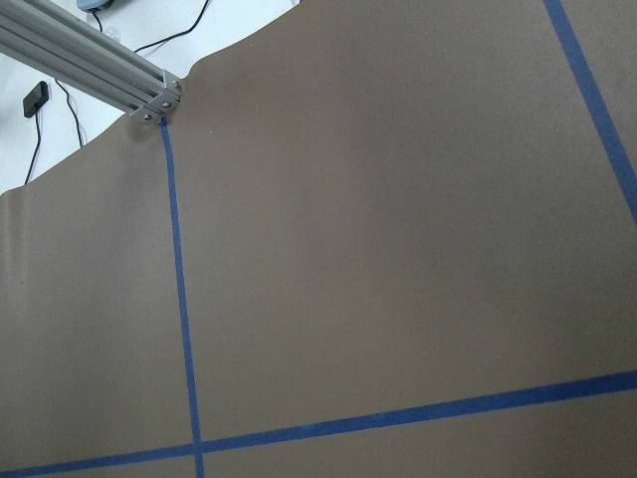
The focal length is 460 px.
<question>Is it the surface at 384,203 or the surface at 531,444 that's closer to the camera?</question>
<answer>Looks like the surface at 531,444.</answer>
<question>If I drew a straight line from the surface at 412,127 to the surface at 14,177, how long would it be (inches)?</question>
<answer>About 35.4 inches apart.</answer>
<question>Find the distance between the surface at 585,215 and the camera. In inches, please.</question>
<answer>Looks like 11.8 inches.</answer>
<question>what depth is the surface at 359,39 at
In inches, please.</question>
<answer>Looks like 16.5 inches.</answer>
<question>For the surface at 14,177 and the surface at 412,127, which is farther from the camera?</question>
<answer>The surface at 14,177 is the farther one.</answer>
